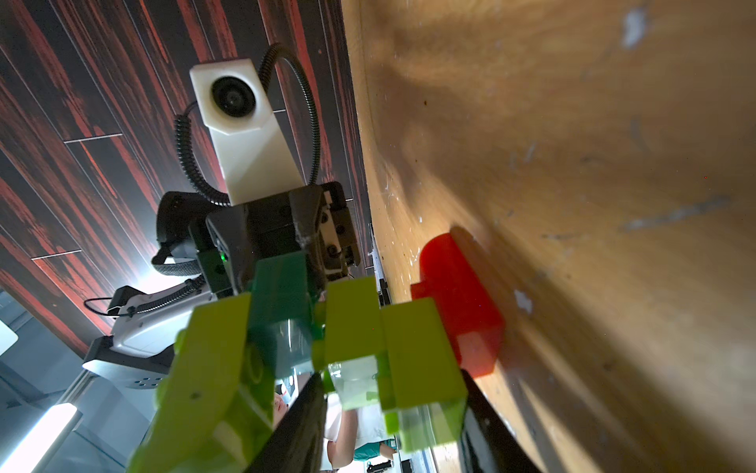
Query: Please say if the lime green studded brick seen at <429, 391> is on the left or right of the tool.
Result: right
Query: The lime green studded brick seen at <429, 391> is how far from the camera, in centimetres? Round it. Digits only.
Result: 7
